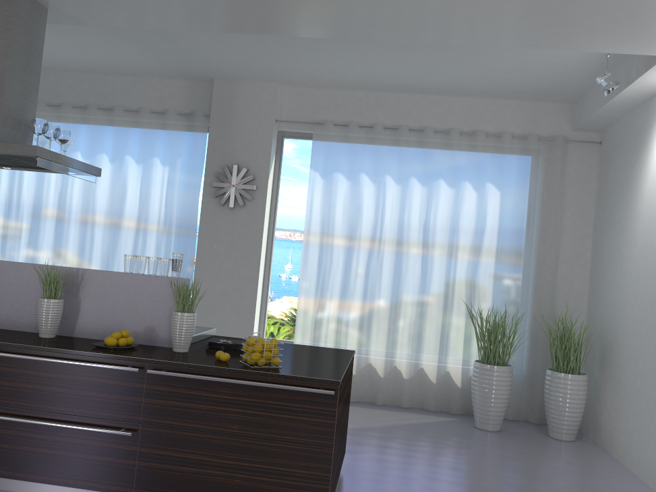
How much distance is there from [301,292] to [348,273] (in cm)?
59

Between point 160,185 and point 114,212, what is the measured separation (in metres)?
0.64

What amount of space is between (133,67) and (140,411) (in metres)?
4.62

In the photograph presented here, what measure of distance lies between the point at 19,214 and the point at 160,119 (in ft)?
6.72

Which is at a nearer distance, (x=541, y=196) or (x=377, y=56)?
(x=377, y=56)

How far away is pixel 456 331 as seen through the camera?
654 centimetres

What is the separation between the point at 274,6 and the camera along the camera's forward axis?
13.4 feet

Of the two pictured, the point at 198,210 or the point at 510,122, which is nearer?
the point at 510,122

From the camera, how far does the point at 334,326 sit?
6.63 metres

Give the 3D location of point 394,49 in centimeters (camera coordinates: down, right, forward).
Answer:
(-180, 61, 546)

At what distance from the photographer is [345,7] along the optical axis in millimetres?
3992

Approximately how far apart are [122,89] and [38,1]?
280 centimetres

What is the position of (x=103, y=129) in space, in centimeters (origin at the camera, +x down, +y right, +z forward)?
(-138, -267, 711)

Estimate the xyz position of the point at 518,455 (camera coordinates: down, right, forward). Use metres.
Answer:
(1.80, 1.64, 5.15)

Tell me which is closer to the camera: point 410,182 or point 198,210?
point 410,182

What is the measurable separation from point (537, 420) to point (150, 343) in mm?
4363

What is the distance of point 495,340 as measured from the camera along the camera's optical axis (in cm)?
595

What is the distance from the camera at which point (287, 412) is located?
3269 millimetres

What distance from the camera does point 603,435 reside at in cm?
567

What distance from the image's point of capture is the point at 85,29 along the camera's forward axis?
5693mm

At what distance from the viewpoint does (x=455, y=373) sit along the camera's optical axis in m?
6.50

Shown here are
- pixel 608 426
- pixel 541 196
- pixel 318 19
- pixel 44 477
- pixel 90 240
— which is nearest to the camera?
pixel 44 477

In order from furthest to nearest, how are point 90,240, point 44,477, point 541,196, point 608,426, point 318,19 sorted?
point 90,240 > point 541,196 > point 608,426 > point 318,19 > point 44,477
